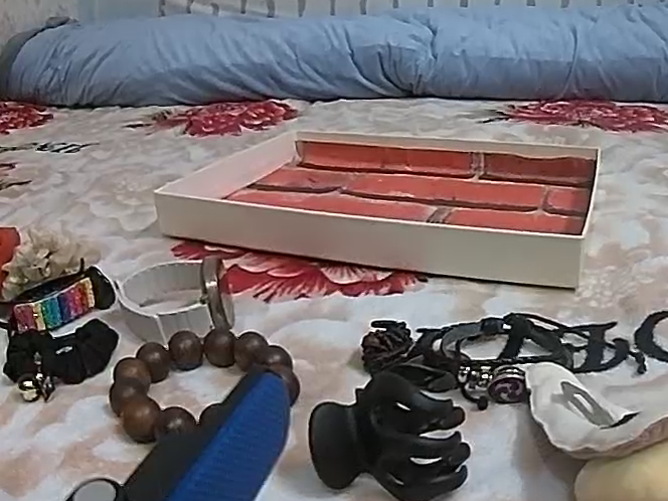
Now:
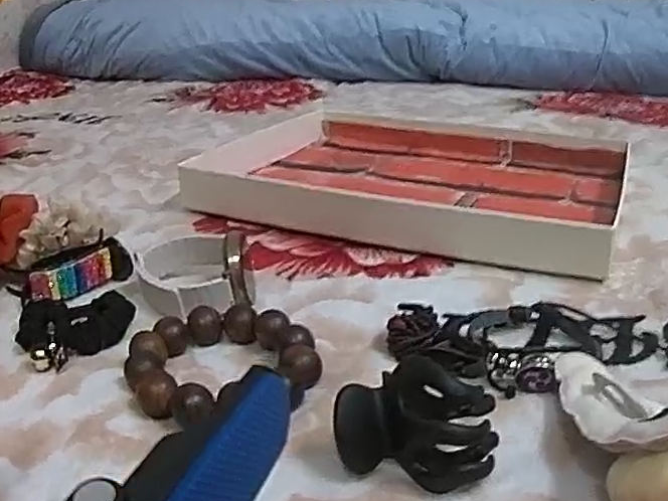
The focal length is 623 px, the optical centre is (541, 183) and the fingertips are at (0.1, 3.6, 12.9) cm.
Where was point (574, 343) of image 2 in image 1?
[545, 353]
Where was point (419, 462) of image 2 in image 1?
[393, 474]
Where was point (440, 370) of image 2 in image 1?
[408, 386]
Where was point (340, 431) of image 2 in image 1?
[315, 448]
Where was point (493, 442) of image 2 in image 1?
[465, 452]
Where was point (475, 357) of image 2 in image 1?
[444, 372]
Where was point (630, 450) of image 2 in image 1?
[594, 456]
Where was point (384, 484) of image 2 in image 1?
[361, 497]
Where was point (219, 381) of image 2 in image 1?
[201, 403]
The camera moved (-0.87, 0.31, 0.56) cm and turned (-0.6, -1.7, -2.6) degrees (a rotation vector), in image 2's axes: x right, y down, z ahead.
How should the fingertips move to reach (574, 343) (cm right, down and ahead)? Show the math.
Match in image 1: (545, 353)
Lens distortion: small
Corrected for the turn = (545, 353) rotated by (0.6, 1.7, 2.6) degrees = (556, 347)
Shift in x = 556 - 574 = -18 px
Pixels from centre = 556 - 541 = 15 px
Depth = (focal length · move right - pixels from centre · move ahead) / shift = (623 · (-0.87) - 15 · 0.56) / (-18) = (-542.01 - 8.4) / (-18) = -550.41 / (-18) = 30.6 cm
Right of the camera ≈ 1.6 cm
Down from the camera ≈ 8.1 cm
Offset = (right, down, depth) - fingertips = (1.6, 8.1, 30.6) - (0.1, 3.6, 12.9) = (1.5, 4.5, 17.7) cm
If I closed now, would that point be between the fingertips? no
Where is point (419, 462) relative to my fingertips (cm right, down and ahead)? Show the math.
Match in image 1: (393, 474)
Lens distortion: too large to triangulate
Depth by eye ≈ 18.6 cm
Right of the camera ≈ -4.0 cm
Down from the camera ≈ 9.1 cm
Offset = (right, down, depth) - fingertips = (-4.0, 9.1, 18.6) - (0.1, 3.6, 12.9) = (-4.1, 5.5, 5.7) cm
If I closed now, would that point be between the fingertips? no
